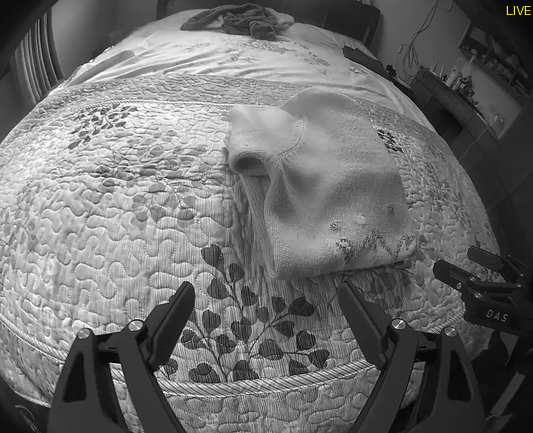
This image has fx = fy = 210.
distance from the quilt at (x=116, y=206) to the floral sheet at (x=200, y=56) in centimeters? Around 63.2 cm
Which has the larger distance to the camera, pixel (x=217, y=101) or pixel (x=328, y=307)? Pixel (x=217, y=101)
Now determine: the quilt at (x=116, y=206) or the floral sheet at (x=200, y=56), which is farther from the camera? The floral sheet
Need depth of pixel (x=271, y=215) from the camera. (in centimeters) Around 19.5 cm
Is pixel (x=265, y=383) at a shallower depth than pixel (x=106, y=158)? Yes
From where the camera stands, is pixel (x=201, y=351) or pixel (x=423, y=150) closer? Pixel (x=201, y=351)
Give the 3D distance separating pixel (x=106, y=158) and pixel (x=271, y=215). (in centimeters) Around 27.1 cm
